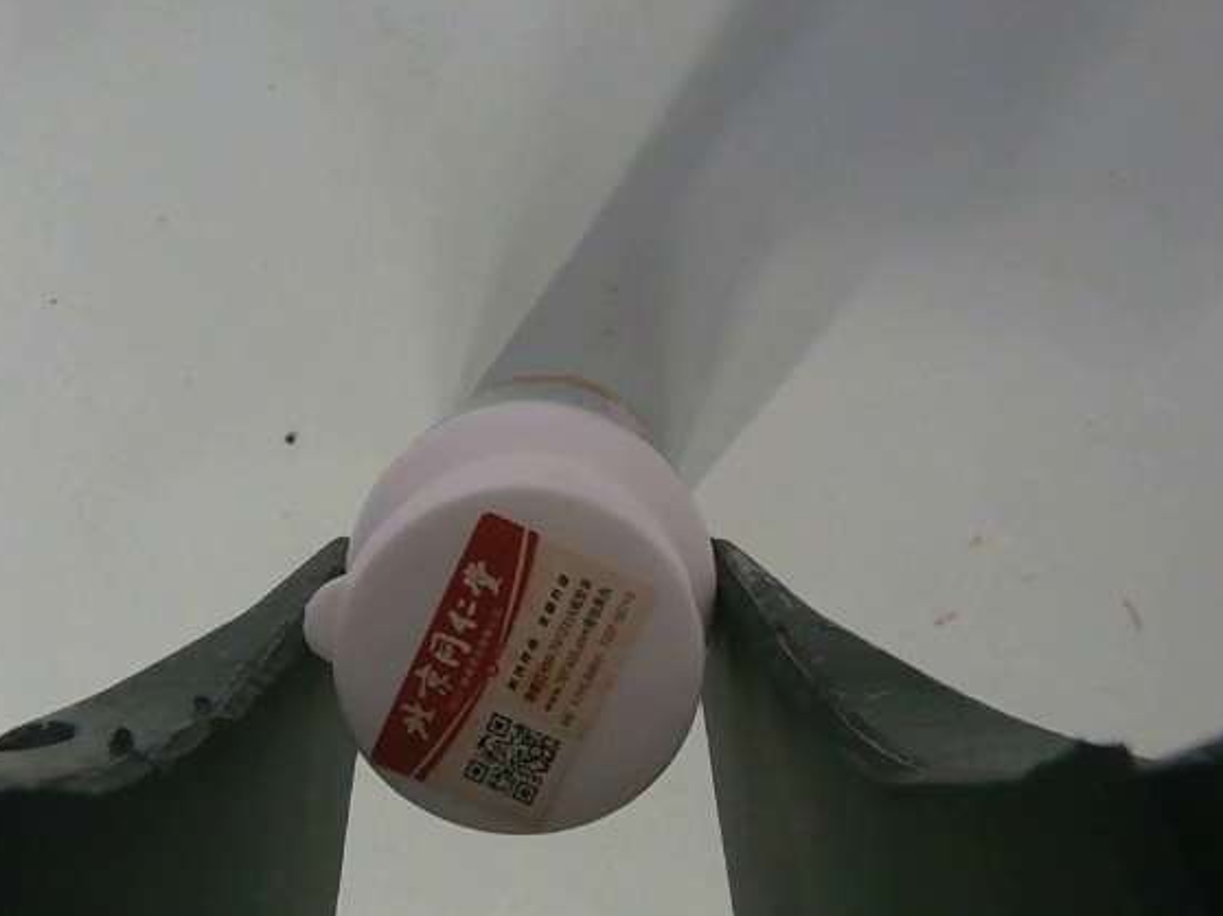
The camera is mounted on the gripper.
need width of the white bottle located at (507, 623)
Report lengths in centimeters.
Maybe 4.8 centimeters.
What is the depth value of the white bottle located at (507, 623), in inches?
3.9 inches from the camera.
